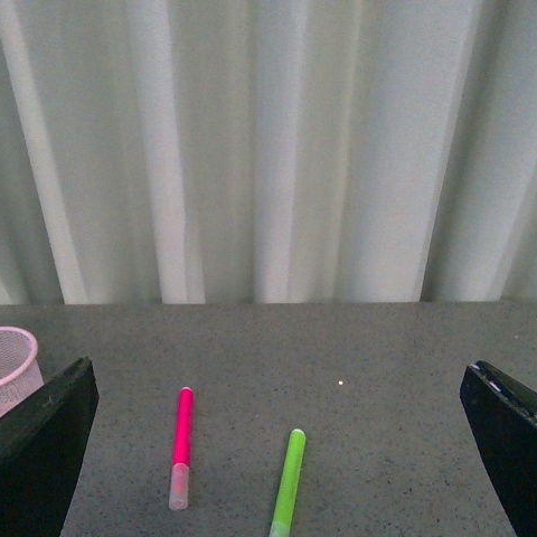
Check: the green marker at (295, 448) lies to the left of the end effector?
no
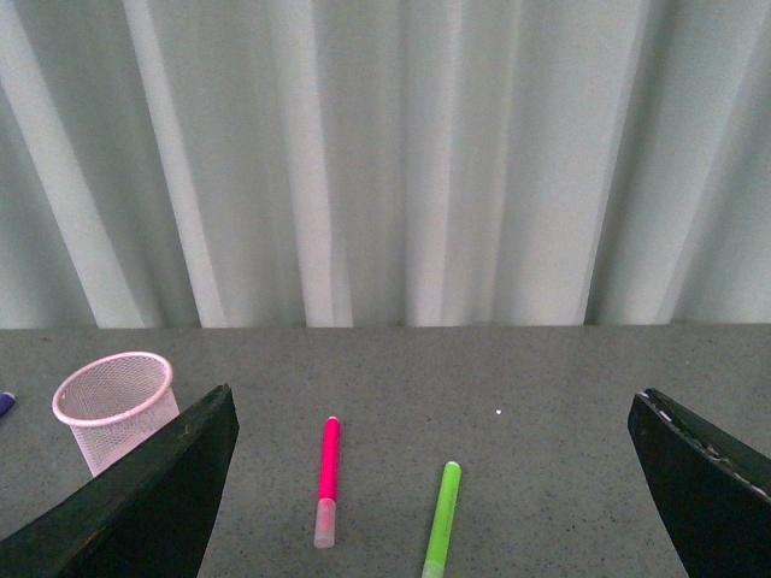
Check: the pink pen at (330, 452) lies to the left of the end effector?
yes
